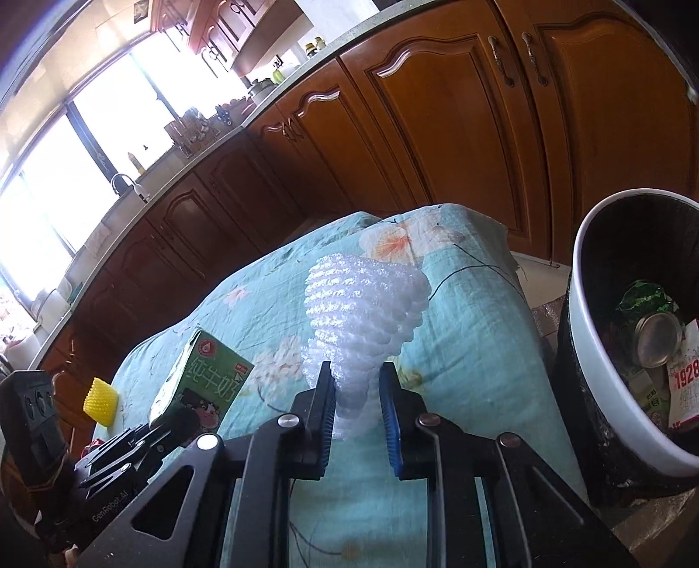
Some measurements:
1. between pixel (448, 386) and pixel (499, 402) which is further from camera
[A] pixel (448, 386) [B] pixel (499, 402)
A
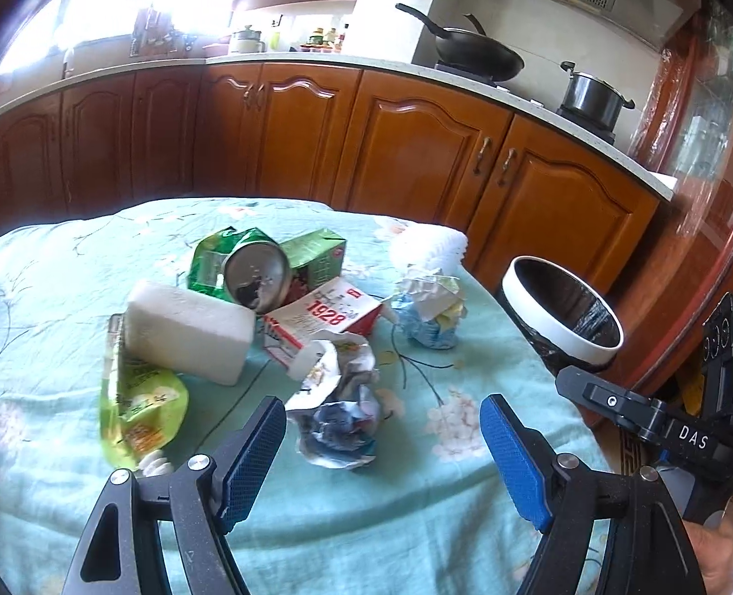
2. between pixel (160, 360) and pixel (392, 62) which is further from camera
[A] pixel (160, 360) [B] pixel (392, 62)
B
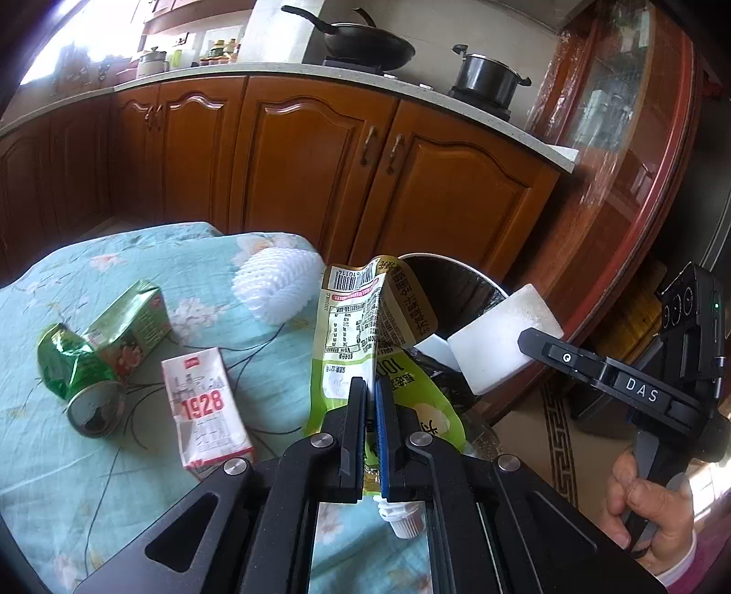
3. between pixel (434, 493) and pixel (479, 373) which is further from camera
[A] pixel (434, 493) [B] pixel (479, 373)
B
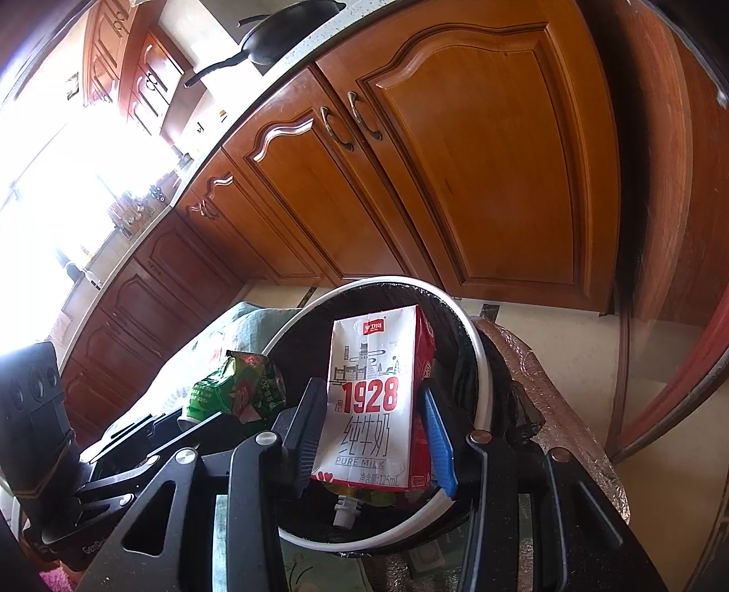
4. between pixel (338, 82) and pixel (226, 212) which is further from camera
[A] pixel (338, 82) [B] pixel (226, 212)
B
